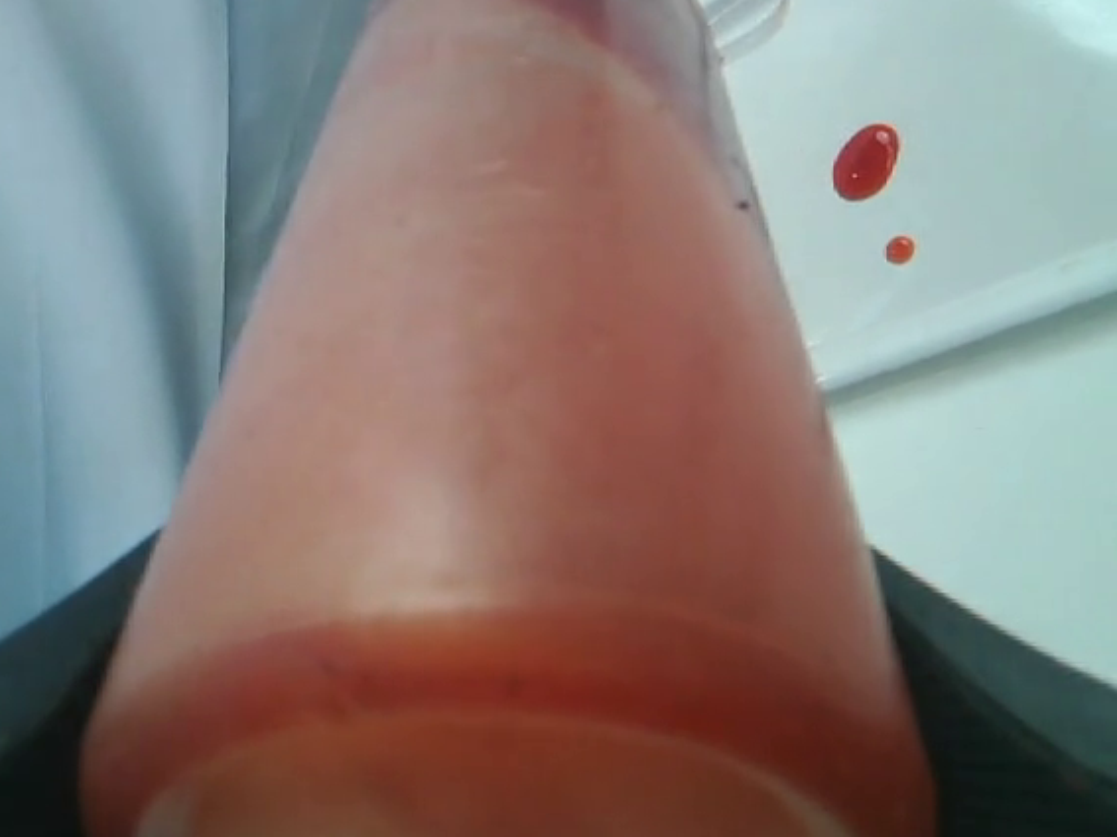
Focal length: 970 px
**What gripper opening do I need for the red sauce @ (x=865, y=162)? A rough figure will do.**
24 mm.

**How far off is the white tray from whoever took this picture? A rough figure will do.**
375 mm.

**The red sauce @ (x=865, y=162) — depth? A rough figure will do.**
397 mm.

